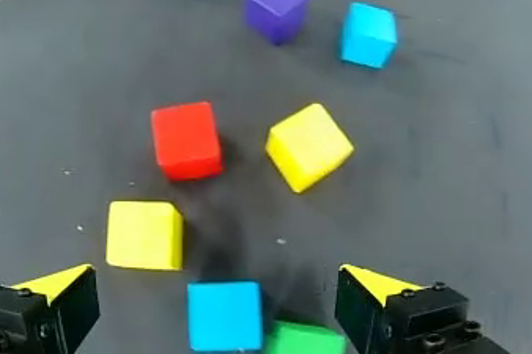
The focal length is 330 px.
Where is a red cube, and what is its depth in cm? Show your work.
Location: (184, 137)
Endpoints: (154, 146), (218, 137)
Apparent size = √((218 - 154)² + (146 - 137)²) = 65 px
Physical size ≈ 3.1 cm
Distance from the camera = focal length × physical size / apparent size = 330 × 3.1 / 65 = 15.7 cm
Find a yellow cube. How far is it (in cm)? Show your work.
Location: (307, 145)
Endpoints: (289, 119), (326, 174)
Apparent size = √((326 - 289)² + (174 - 119)²) = 66 px
Physical size ≈ 3.3 cm
Distance from the camera = focal length × physical size / apparent size = 330 × 3.3 / 66 = 16.5 cm
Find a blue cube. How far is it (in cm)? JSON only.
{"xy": [224, 310], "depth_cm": 13.1}
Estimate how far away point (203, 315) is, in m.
0.131
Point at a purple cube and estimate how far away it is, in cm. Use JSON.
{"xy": [276, 3], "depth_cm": 19.4}
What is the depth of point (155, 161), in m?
0.189
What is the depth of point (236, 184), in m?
0.183
